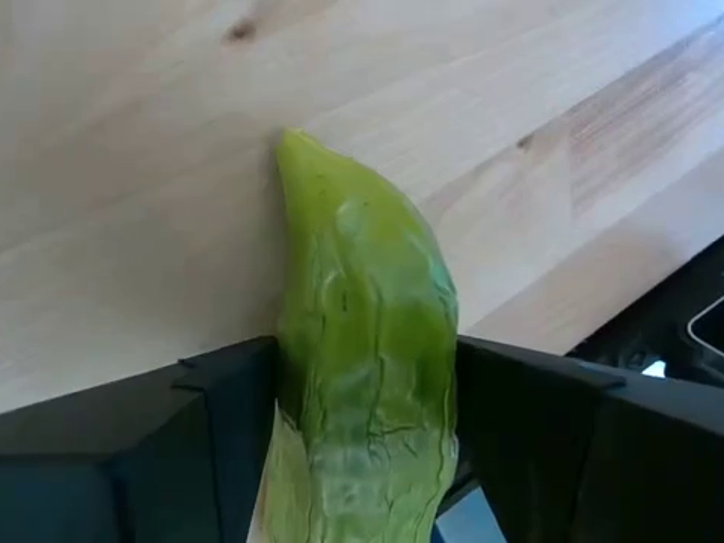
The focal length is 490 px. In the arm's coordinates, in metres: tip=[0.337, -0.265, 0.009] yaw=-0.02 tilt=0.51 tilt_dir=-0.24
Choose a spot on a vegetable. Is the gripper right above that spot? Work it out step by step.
Vegetable: at (358, 332)
Going straight down, the gripper lands at: (354, 362)
Offset right in the image ≈ -0.009 m
Offset up in the image ≈ 0.019 m
Image right, in the arm's axes = (cos(yaw), sin(yaw)) = (cos(-0.02), sin(-0.02)) = (1.000, -0.020)
Image up, in the arm's axes = (-sin(yaw), cos(yaw)) = (0.020, 1.000)
Move = offset right × image right + offset up × image up = -0.009 × (1.000, -0.020) + 0.019 × (0.020, 1.000) = (-0.009, 0.019) m
Target = tip + move = (0.337, -0.265) + (-0.009, 0.019) = (0.328, -0.246) m
Length of the move = √((-0.009)² + 0.019²) = 0.021 m
Lined up (within 0.02 m)? 0.021 ≥ 0.02, so no
